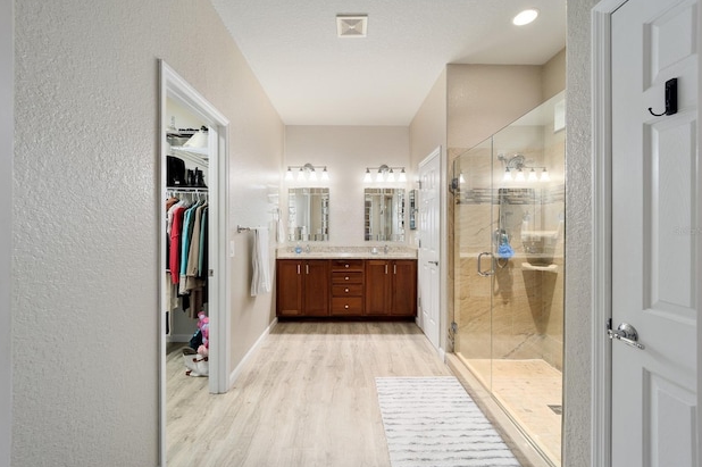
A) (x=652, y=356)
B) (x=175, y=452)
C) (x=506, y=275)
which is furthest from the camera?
(x=506, y=275)

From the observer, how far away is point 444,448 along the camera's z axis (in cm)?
207

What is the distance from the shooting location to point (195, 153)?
12.3 ft

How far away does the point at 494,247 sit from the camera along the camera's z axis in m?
3.12

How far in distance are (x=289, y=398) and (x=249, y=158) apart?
199 cm

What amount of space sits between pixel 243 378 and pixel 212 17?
2.58 m

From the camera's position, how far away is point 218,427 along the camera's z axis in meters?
2.27

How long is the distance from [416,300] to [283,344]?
1.74 m

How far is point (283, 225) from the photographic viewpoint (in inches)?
207

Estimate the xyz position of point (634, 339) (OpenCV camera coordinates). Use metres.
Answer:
(0.91, 0.34, 1.23)

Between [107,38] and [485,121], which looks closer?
[107,38]

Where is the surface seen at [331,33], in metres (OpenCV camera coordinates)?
(-0.15, -1.47, 2.81)

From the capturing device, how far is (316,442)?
213cm

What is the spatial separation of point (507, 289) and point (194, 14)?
2.86 metres

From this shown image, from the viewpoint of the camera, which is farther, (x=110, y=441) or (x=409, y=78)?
(x=409, y=78)

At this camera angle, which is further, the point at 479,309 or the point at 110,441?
the point at 479,309

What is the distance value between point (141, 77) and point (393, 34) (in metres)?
1.90

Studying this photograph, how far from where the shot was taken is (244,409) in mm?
2501

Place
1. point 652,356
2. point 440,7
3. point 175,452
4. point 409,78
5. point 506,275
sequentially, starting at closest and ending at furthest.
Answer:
point 652,356, point 175,452, point 440,7, point 506,275, point 409,78

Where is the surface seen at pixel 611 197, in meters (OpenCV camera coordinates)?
(0.90, -0.13, 1.32)

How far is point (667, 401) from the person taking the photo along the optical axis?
1.13m

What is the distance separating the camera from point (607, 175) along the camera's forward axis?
1.32m

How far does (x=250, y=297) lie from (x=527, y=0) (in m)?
3.11
